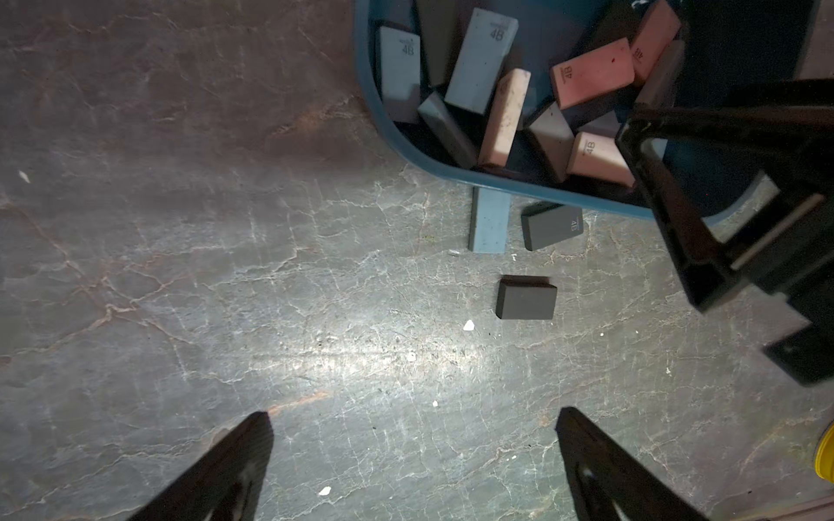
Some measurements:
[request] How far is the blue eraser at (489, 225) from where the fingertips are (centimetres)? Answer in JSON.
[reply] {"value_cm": 13.8}
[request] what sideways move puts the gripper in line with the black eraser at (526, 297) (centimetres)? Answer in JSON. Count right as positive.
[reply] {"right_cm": 8.4}
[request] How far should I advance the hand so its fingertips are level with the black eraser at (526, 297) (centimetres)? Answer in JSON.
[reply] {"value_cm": 12.0}
